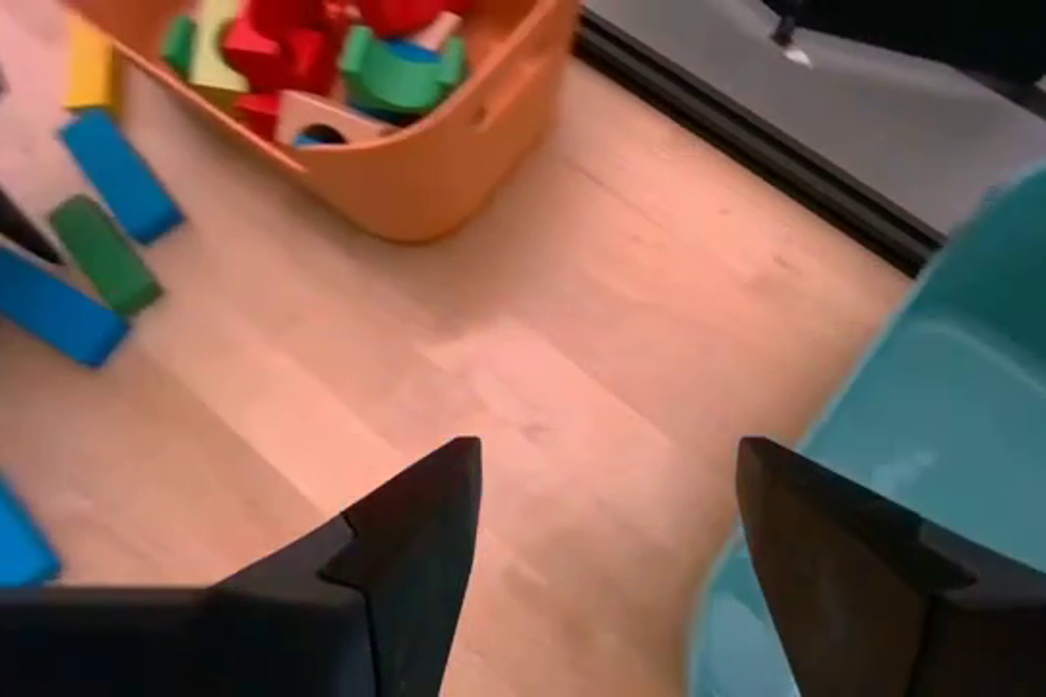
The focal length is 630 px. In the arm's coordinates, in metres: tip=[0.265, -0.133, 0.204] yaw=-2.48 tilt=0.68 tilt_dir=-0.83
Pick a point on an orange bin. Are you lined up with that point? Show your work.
Orange bin: pixel (450, 165)
Going straight down, the gripper lands at: (597, 522)
Error right in the image ≈ -0.064 m
Error up in the image ≈ 0.150 m
Image right, in the arm's axes = (cos(yaw), sin(yaw)) = (cos(-2.48), sin(-2.48)) = (-0.789, -0.614)
Image up, in the arm's axes = (-sin(yaw), cos(yaw)) = (0.614, -0.789)
Move = error right · image right + error up · image up = -0.064 · (-0.789, -0.614) + 0.150 · (0.614, -0.789) = (0.143, -0.079) m
New position = tip + move = (0.265, -0.133) + (0.143, -0.079) = (0.408, -0.212) m
Length of the move = √(0.143² + (-0.079)²) = 0.163 m
Lined up (within 0.02 m)? 0.163 ≥ 0.02, so no
